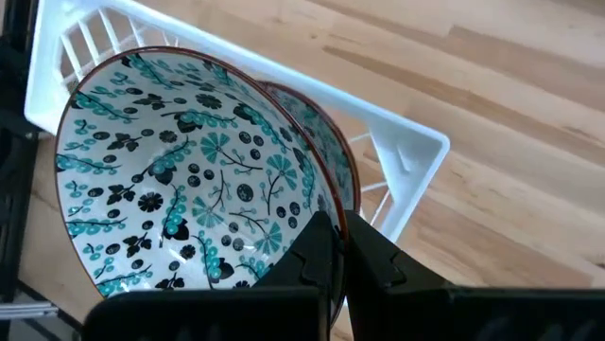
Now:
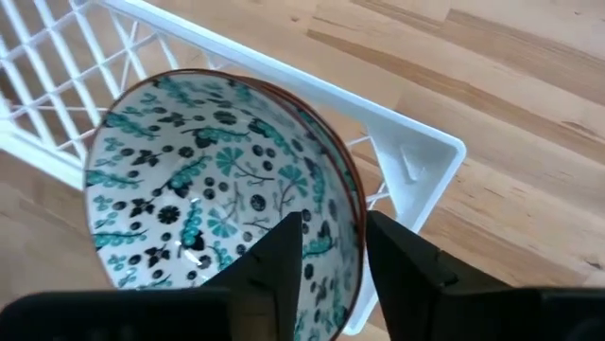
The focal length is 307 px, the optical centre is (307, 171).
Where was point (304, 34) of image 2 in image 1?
[321, 49]
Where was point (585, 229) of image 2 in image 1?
[588, 230]
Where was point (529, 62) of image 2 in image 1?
[527, 72]
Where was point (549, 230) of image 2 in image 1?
[552, 230]
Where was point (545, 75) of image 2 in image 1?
[543, 83]
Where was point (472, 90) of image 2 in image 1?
[474, 97]
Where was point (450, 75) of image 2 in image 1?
[453, 84]
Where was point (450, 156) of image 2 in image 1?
[436, 150]
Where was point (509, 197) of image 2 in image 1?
[512, 198]
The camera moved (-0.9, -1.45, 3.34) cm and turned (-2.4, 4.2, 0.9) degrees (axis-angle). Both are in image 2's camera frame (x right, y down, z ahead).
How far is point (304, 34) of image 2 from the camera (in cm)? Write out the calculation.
Same point in image 1: (321, 49)
Lens distortion: small
Corrected for the turn = (321, 49) rotated by (2.4, -4.2, -0.9) degrees = (296, 34)
Shift in x = 296 − 304 = -8 px, too small to triangulate
Depth ≈ 31.2 cm
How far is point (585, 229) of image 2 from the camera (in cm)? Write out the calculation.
Same point in image 1: (588, 230)
Lens distortion: small
Corrected for the turn = (588, 230) rotated by (2.4, -4.2, -0.9) degrees = (548, 210)
Shift in x = 548 − 585 = -37 px
Pixels from centre = 548 − 307 = 241 px
Depth = (focal length × move right − pixels from centre × move ahead) / shift = (307 × (-0.9) − 241 × 3.34) / (-37) = (-276.3 − 804.94) / (-37) = -1081.24 / (-37) = 29.2 cm
